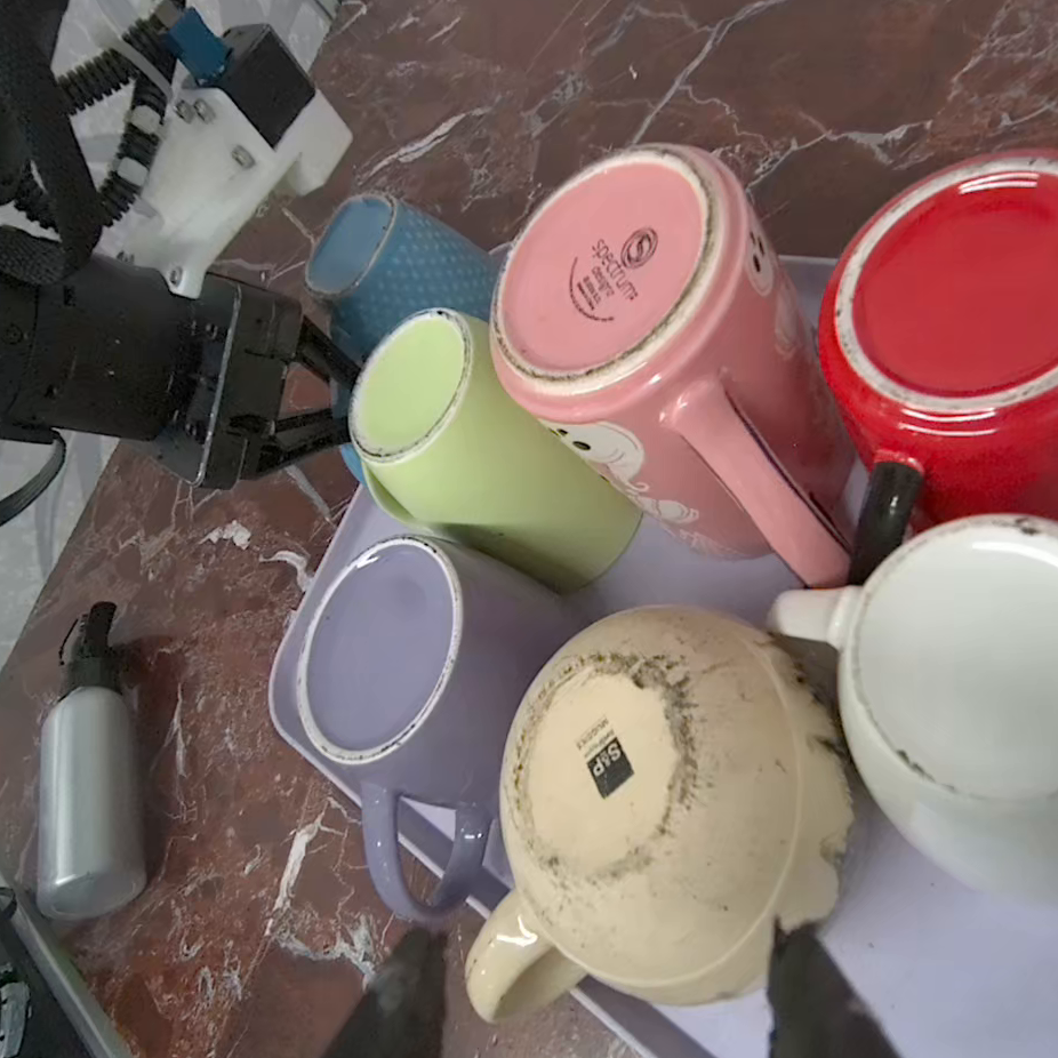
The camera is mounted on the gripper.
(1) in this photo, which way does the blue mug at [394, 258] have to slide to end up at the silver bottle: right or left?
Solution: left
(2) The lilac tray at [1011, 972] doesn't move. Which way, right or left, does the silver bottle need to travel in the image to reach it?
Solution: right
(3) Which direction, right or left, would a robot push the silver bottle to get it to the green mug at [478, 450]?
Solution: right
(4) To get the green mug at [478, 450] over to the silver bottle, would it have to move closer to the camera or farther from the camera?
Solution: farther
